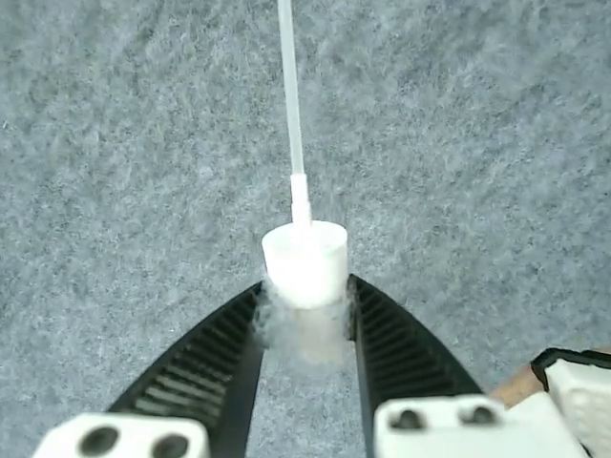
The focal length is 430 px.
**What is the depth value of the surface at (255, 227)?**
196mm

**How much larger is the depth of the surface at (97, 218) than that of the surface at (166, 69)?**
27mm

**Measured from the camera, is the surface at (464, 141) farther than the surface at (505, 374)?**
no

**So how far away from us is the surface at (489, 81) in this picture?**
166mm

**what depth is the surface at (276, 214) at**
193mm

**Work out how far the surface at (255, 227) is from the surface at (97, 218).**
74mm

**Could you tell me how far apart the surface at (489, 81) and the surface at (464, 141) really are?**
24mm

